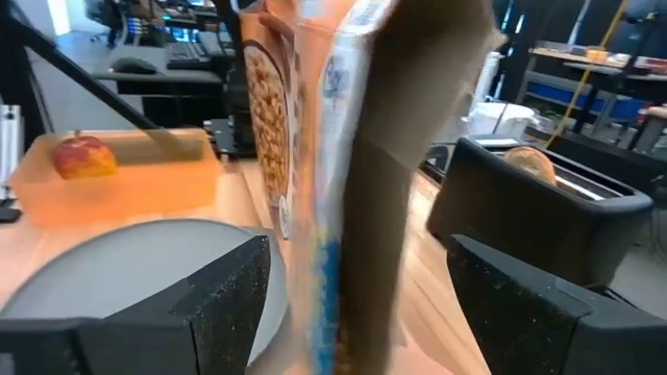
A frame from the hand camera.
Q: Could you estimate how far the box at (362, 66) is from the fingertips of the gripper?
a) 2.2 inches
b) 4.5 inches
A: a
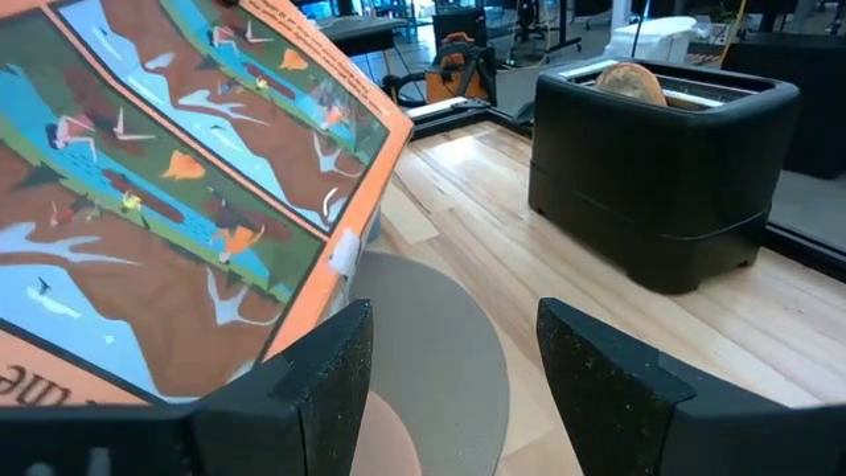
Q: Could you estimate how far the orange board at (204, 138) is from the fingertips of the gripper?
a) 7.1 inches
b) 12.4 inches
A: a
